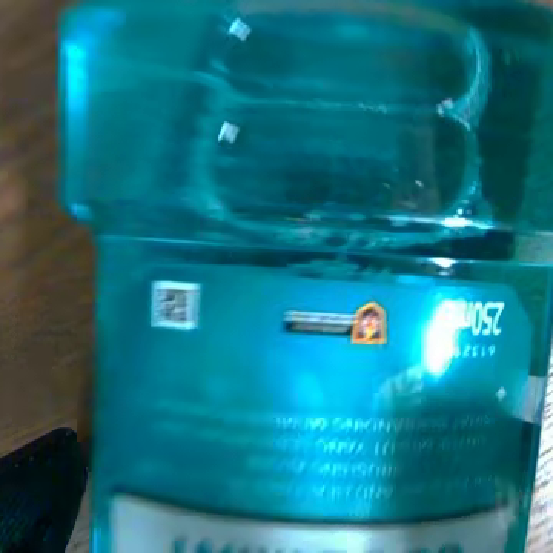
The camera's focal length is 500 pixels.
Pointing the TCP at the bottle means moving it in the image up.
